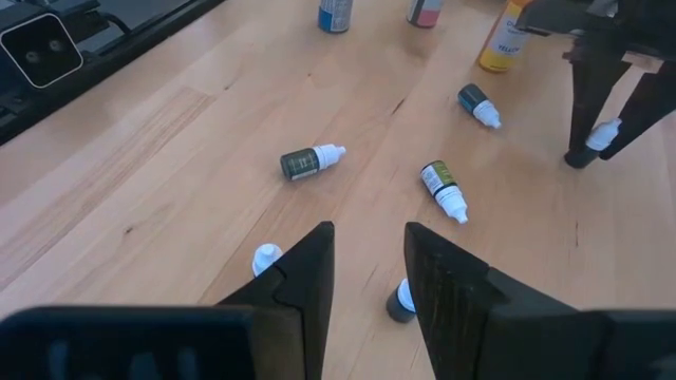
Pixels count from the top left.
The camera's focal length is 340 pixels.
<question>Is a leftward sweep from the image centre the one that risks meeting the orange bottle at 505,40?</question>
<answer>no</answer>
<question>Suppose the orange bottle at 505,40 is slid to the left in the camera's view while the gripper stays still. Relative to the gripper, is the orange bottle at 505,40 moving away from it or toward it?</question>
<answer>toward it</answer>
